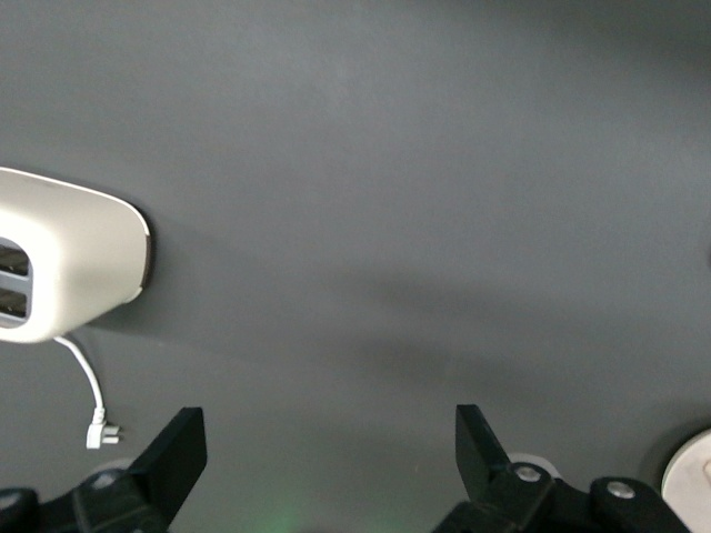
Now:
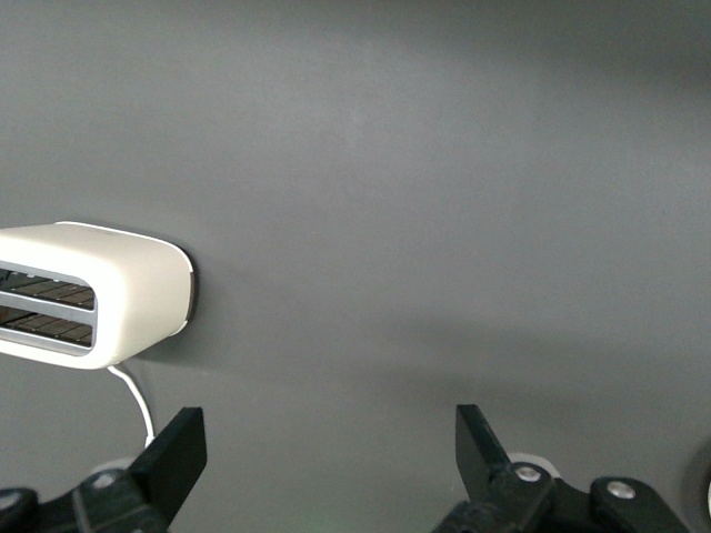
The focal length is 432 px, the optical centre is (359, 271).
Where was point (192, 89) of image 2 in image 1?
[151, 20]
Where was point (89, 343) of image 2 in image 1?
[23, 313]
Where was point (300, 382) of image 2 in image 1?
[265, 358]
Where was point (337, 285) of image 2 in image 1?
[309, 258]
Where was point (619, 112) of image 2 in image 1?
[625, 92]
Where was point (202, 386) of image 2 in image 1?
[158, 358]
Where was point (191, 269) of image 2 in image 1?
[147, 231]
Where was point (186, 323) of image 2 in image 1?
[140, 290]
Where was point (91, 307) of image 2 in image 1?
[25, 272]
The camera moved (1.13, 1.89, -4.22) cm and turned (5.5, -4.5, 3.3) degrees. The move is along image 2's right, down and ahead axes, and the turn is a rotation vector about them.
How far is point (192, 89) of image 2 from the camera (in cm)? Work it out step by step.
Same point in image 1: (151, 20)
Lens distortion: small
Corrected for the turn = (151, 20) rotated by (-5.5, 4.5, -3.3) degrees = (188, 90)
Parallax in x = 188 − 192 = -4 px, too small to triangulate
Depth ≈ 55.8 cm
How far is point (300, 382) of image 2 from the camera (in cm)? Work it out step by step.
Same point in image 1: (265, 358)
Lens distortion: small
Corrected for the turn = (265, 358) rotated by (-5.5, 4.5, -3.3) degrees = (305, 405)
Parallax in y = 405 − 382 = 23 px
Pixels from centre = 405 − 271 = 134 px
Depth = (focal length × move down − pixels from centre × move ahead) / parallax = (432 × 1.89 − 134 × (-4.22)) / 23 = (816.48 − (-565.48)) / 23 = 1381.96 / 23 = 60.1 cm
